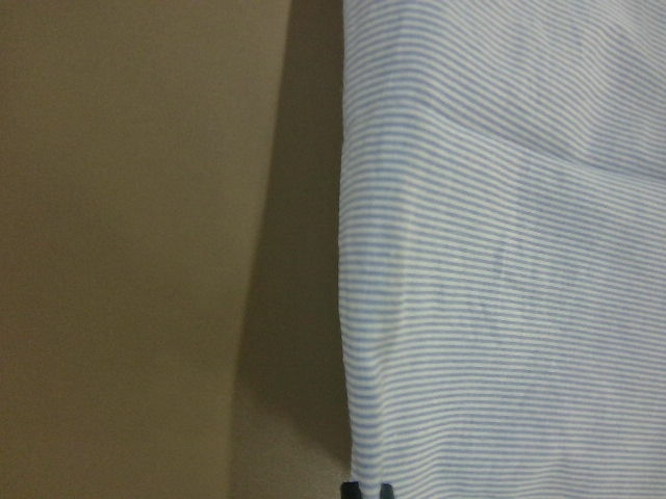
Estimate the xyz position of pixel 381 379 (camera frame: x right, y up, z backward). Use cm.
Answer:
(1.7, -4.4, -16.7)

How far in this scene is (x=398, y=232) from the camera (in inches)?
6.64

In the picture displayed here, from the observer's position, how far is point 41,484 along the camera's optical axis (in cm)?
16.2

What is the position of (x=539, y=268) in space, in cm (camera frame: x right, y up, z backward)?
(8.4, -0.7, -19.8)

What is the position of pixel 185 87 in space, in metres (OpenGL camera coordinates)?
(-0.052, 0.058, -0.169)

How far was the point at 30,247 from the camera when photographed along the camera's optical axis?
6.27 inches

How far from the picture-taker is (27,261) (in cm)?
15.9

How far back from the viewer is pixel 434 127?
0.172m

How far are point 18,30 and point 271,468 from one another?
0.174 m

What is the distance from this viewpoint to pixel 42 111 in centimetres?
15.8

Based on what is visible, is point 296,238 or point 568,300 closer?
point 296,238

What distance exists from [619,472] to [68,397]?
0.240m

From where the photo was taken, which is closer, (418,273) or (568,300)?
(418,273)

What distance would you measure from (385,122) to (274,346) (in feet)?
0.299

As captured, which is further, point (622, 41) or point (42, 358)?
point (622, 41)

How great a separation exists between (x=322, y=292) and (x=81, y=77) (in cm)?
11.1

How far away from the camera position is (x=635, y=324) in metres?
0.217

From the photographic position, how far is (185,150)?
170 mm

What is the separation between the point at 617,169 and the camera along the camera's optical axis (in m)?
0.208

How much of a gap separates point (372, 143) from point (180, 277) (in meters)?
0.082

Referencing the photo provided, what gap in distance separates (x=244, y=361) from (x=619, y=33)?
20.8 cm
